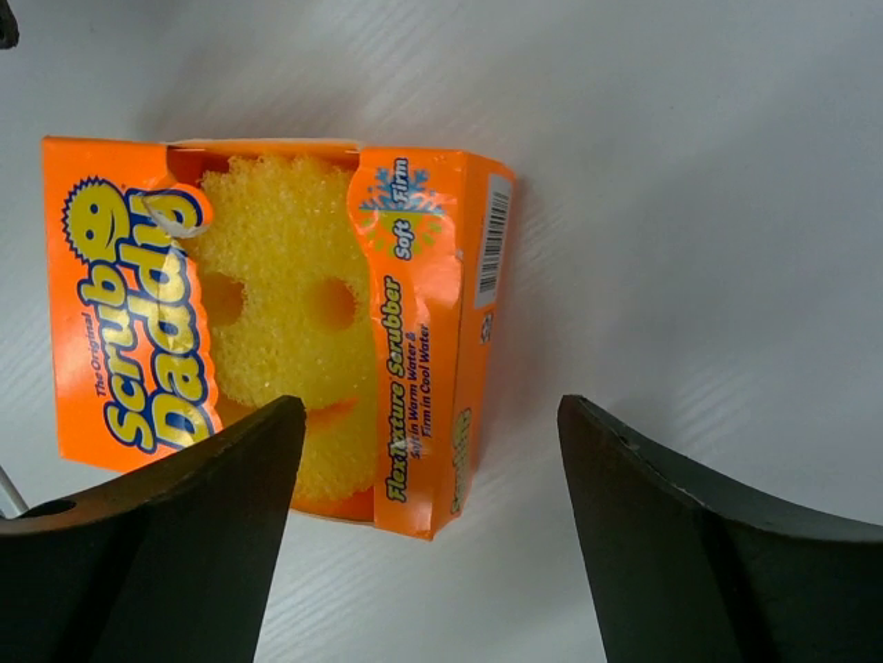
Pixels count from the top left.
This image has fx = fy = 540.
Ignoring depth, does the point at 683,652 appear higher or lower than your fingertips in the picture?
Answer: lower
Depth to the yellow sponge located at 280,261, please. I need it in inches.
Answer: 5.7
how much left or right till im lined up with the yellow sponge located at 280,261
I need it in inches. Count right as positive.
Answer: -1.6
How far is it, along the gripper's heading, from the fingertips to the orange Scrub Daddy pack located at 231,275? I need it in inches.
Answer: 1.2
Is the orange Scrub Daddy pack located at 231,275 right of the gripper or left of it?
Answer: left
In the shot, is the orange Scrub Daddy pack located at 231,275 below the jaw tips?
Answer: no
